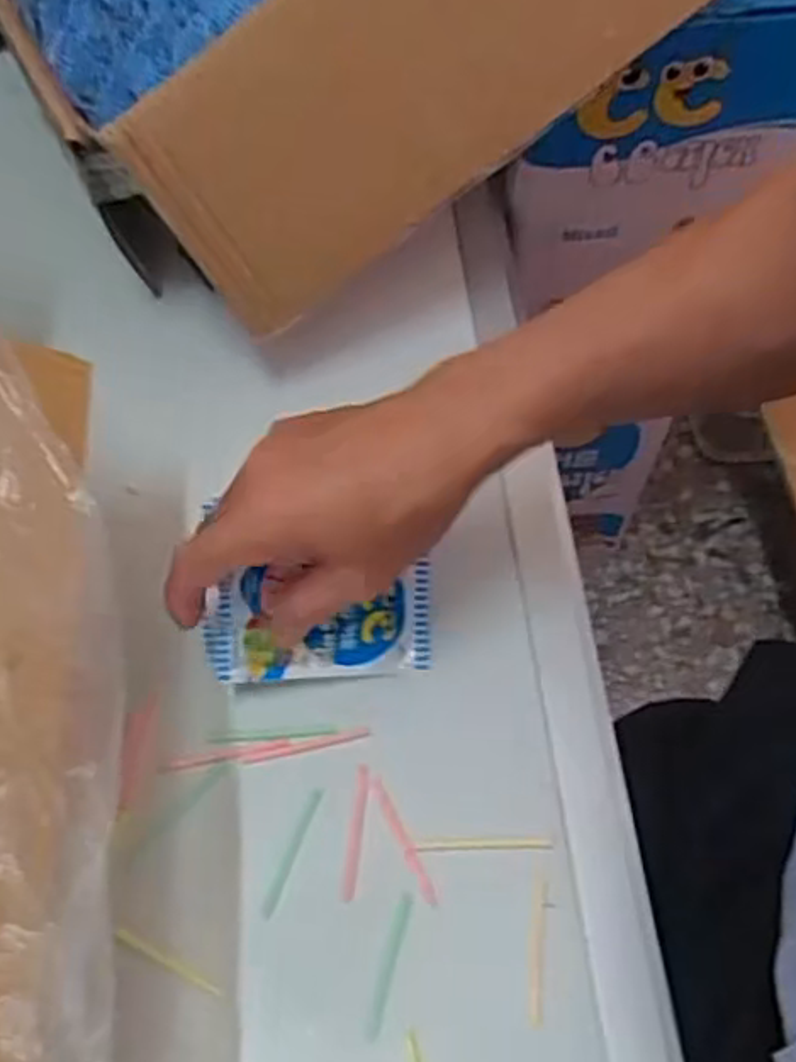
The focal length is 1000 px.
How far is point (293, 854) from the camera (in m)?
0.448
